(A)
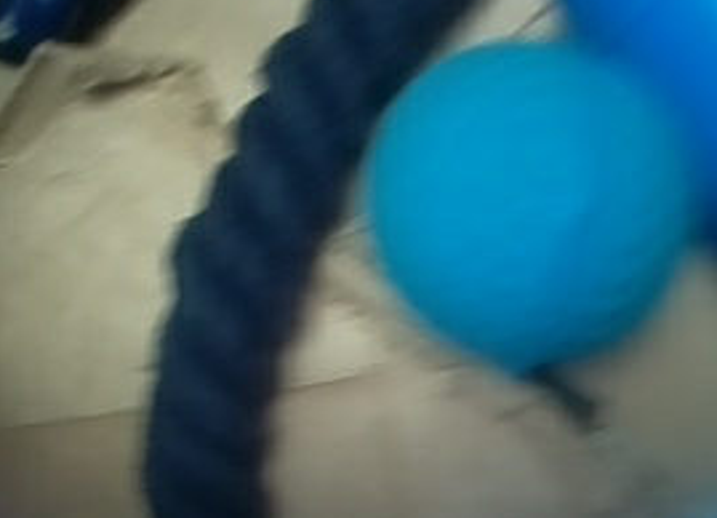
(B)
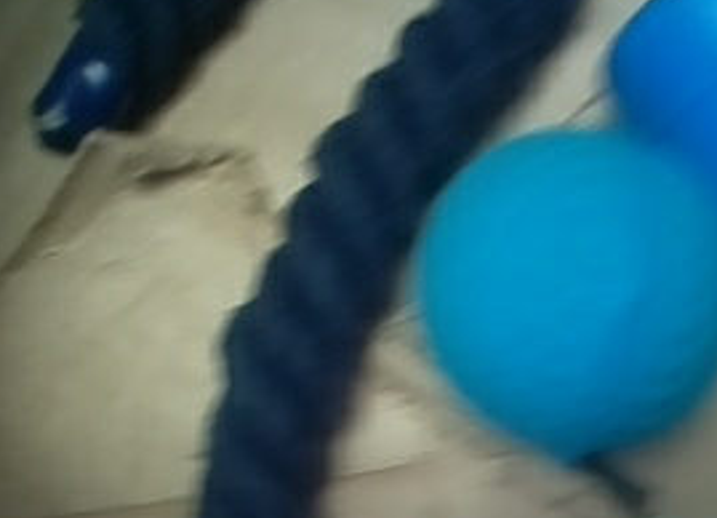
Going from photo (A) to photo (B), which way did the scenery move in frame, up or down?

down

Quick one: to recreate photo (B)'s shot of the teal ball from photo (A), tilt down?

no

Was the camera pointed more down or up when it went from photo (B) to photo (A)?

down

